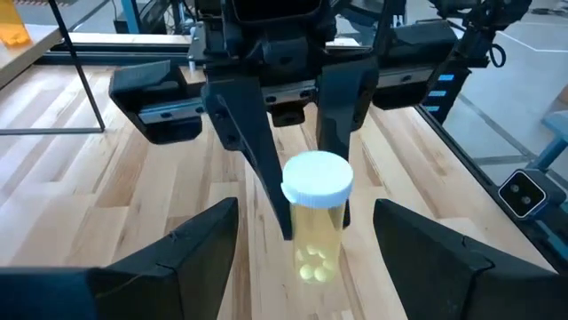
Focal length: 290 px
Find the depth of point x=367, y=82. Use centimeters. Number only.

15.8

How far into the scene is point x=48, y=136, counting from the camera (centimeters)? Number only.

40.6

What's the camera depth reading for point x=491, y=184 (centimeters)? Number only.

38.8

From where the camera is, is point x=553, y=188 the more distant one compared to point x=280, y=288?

yes

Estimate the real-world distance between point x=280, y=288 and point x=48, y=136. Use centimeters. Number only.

39.4

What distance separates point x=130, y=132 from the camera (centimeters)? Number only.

42.6

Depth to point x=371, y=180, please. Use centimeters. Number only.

38.1

